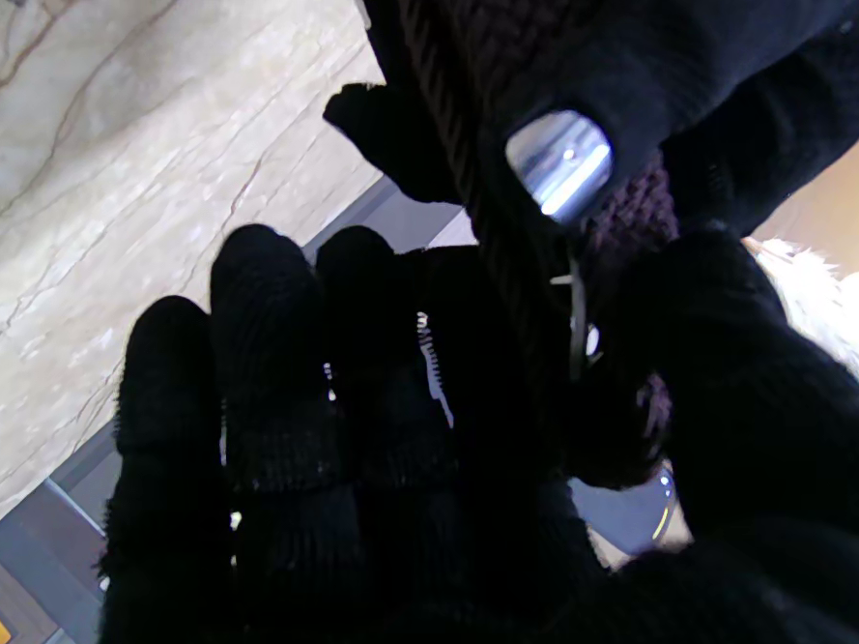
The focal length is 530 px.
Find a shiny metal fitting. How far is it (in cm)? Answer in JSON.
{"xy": [558, 161], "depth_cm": 7.7}
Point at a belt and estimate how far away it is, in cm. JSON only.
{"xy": [628, 217], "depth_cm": 8.9}
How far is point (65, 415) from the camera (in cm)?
34.0
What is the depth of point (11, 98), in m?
0.16
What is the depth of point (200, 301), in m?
0.39
